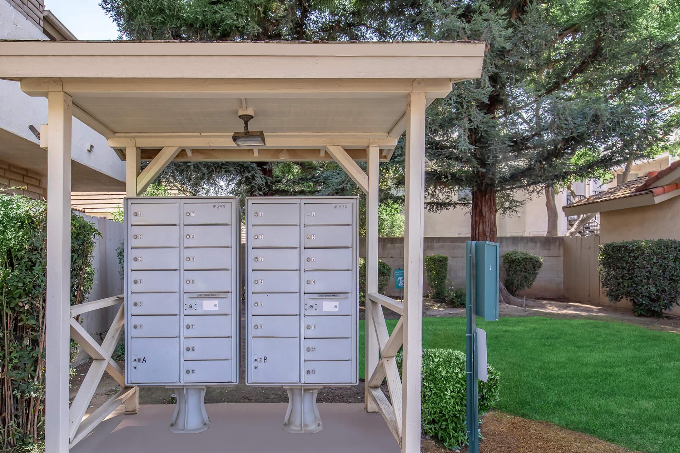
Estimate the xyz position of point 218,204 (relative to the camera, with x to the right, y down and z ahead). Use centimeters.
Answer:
(-93, -16, 368)

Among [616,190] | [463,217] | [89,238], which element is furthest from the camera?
[463,217]

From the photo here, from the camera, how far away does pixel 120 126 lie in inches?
152

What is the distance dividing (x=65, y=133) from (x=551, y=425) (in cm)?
432

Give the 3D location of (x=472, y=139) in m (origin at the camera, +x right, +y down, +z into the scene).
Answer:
(2.42, -1.57, 8.83)

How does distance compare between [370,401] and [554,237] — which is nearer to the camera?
[370,401]

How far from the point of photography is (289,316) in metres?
3.68

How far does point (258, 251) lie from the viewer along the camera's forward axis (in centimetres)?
371

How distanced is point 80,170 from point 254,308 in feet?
17.7

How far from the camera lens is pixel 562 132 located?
27.9ft

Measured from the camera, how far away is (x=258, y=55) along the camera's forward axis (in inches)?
106

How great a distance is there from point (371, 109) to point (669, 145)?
12.8m

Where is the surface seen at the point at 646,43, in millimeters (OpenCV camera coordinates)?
(5411, -3211, 8657)

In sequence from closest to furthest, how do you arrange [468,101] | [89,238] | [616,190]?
[89,238], [468,101], [616,190]

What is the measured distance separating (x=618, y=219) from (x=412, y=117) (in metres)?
10.0

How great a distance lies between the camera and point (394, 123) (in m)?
3.86

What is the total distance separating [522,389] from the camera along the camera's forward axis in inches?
193

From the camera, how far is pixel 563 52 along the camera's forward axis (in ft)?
32.3

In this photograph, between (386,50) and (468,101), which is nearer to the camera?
(386,50)

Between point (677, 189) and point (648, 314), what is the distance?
8.17 feet

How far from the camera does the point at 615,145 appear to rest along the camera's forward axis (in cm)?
897

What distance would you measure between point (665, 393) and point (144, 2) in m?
8.83

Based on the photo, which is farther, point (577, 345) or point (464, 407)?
point (577, 345)
